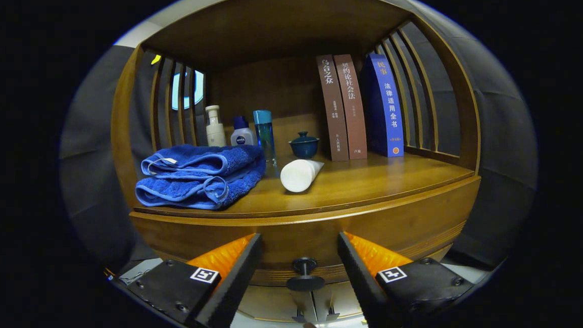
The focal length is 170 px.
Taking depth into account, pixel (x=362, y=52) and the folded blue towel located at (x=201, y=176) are 57.0cm apart.
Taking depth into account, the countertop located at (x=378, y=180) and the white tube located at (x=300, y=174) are 9.8cm apart.
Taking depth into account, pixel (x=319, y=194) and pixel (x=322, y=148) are 32.4cm apart.
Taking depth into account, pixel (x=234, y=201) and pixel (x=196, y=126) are 35.5cm apart.
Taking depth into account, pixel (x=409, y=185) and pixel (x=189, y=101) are 53.8cm apart.
